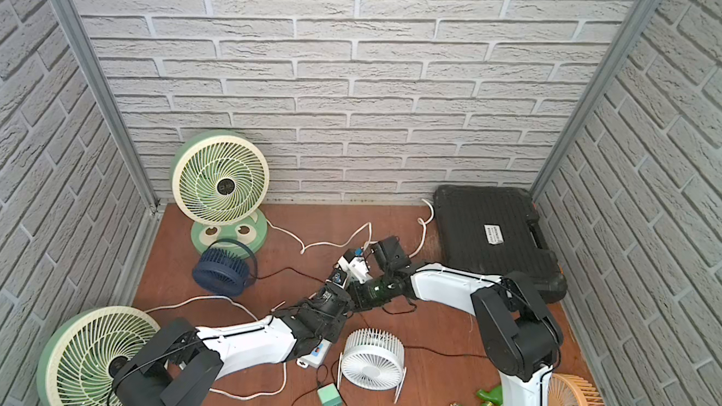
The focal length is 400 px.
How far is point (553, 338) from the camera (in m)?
0.56
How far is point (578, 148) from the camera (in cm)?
104.3
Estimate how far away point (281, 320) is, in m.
0.66
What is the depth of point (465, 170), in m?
1.18
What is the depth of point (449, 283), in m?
0.66
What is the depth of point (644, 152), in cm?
82.5
